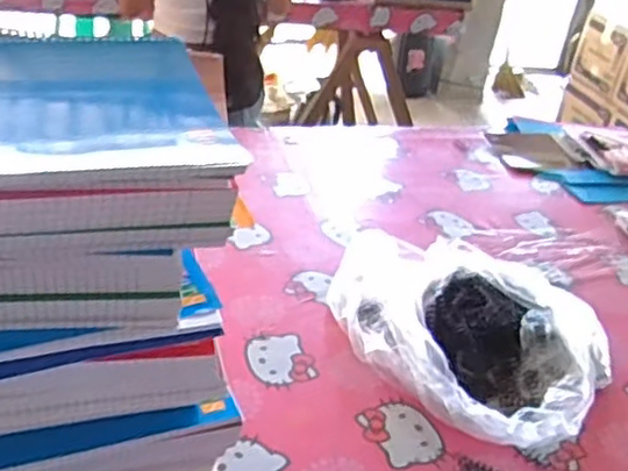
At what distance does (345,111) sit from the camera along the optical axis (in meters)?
2.552

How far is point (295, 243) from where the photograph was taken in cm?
100.4

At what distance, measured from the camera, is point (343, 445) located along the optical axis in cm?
72.0

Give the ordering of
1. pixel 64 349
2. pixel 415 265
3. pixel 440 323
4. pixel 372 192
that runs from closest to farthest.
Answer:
pixel 64 349 → pixel 440 323 → pixel 415 265 → pixel 372 192

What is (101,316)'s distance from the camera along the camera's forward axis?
474 mm

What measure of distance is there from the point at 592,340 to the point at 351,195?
17.02 inches

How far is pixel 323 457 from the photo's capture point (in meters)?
0.705

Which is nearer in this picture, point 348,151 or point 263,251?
point 263,251

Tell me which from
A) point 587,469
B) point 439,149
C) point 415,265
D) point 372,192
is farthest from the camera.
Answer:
point 439,149

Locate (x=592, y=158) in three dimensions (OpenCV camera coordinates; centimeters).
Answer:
(50.6, -14.2, 134.1)

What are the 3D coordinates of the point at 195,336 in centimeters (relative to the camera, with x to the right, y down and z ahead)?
(-8.1, 6.8, 49.6)

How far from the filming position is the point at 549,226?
3.747 feet

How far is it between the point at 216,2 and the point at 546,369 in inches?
45.43

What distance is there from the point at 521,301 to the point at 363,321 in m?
0.200

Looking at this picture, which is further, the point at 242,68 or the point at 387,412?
the point at 242,68

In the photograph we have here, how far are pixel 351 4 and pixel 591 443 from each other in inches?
64.44

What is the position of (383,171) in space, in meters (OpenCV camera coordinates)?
(0.116, -0.110, 1.230)

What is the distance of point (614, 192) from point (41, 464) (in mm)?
1066

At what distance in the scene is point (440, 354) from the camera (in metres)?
0.755

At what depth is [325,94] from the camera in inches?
99.07

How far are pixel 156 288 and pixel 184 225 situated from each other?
2.20 inches

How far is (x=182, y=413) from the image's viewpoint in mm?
578
